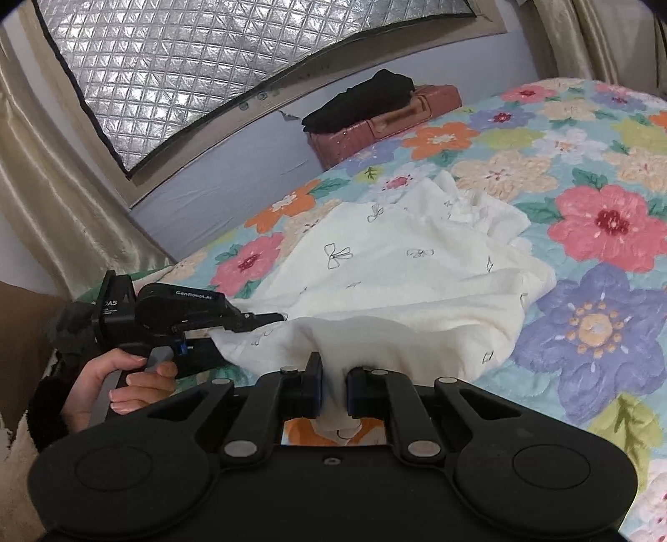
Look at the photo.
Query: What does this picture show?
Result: A black gripper in the foreground holds part of a white cloth on a bed with a floral cover, while a hand at the left holds another gripping device to the cloth.
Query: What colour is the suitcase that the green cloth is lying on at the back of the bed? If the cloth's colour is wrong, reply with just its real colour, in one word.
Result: Black
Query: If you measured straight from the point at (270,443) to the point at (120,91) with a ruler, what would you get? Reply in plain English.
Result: roughly 117 cm
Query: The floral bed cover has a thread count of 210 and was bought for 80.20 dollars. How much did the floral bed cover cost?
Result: The floral bed cover cost 80.20 dollars.
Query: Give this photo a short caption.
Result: Grippers at a bed with white fabric
